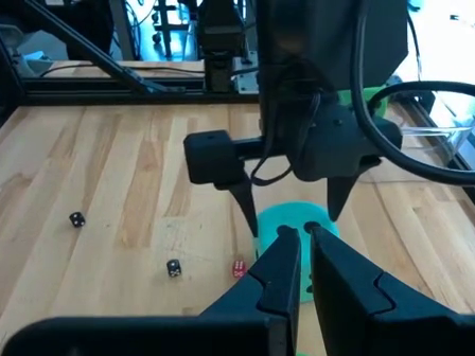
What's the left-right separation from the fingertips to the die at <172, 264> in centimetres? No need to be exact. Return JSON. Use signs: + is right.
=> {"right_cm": -13}
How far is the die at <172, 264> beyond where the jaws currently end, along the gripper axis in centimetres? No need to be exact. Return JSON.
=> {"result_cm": 23}
